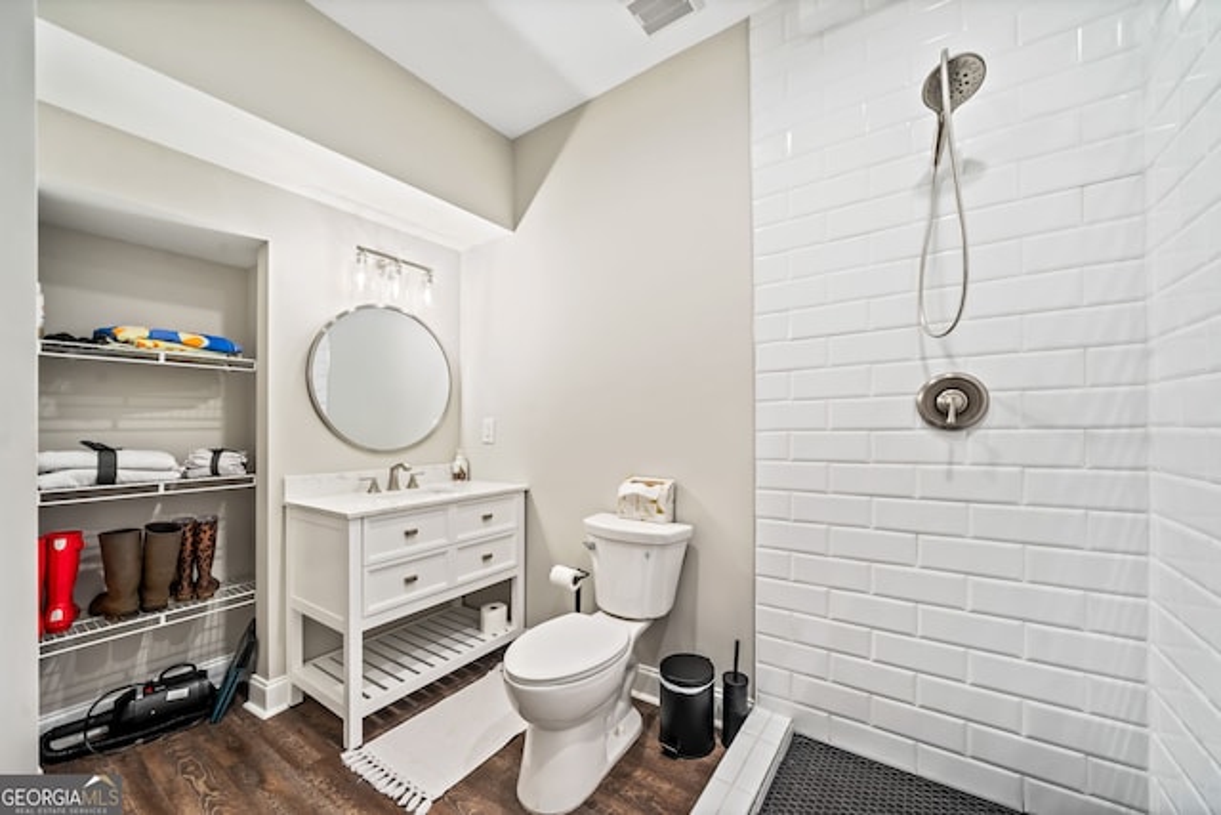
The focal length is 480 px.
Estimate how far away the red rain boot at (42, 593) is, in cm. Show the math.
Edge pixels: (42, 536), (40, 639)
Real size ≈ 33.2 cm
Size in pixels = √((42 − 40)² + (639 − 536)²) = 103 px
Depth = focal length × real size / size in pixels = 480 × 33.2 / 103 = 154.7 cm
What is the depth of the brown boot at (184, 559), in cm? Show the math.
Edge pixels: (186, 517), (182, 602)
Real size ≈ 33.2 cm
Size in pixels = √((186 − 182)² + (602 − 517)²) = 85 px
Depth = focal length × real size / size in pixels = 480 × 33.2 / 85 = 187.5 cm
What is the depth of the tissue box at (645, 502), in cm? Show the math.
Edge pixels: (616, 498), (675, 498)
Real size ≈ 24.0 cm
Size in pixels = 675 − 616 = 59 px
Depth = focal length × real size / size in pixels = 480 × 24.0 / 59 = 195.3 cm
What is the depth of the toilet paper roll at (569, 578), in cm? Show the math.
Edge pixels: (550, 571), (583, 582)
Real size ≈ 15.2 cm
Size in pixels = √((583 − 550)² + (582 − 571)²) = 35 px
Depth = focal length × real size / size in pixels = 480 × 15.2 / 35 = 208.5 cm
